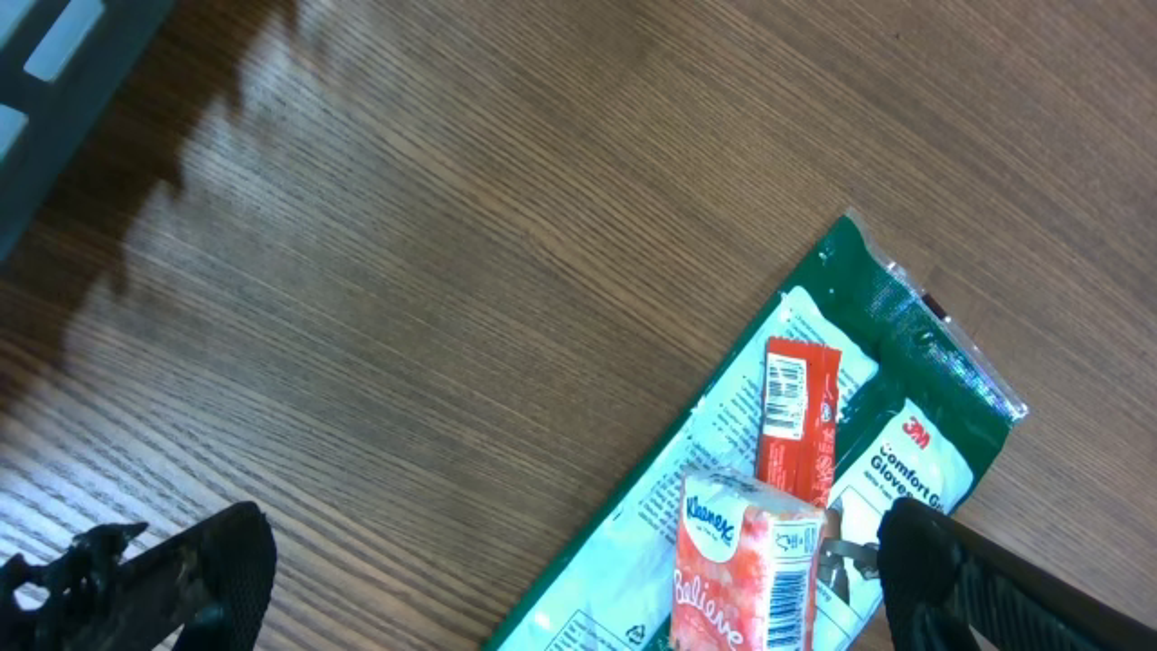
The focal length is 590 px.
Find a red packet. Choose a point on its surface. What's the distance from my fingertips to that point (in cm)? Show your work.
Where the fingertips would meet: pixel (574, 534), depth ≈ 9.5 cm
Red packet: pixel (801, 395), depth ≈ 23.3 cm
Ahead = object depth − fingertip depth = 23.3 − 9.5 = 13.8 cm
Right of the fingertips ≈ 8.9 cm
Down from the fingertips ≈ -0.7 cm
Total distance = √(ahead² + right² + down²) = √(13.8² + 8.9² + (-0.7)²) = 16.4 cm
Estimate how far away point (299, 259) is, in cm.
21.6
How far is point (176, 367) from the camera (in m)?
0.209
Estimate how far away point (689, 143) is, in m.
0.247
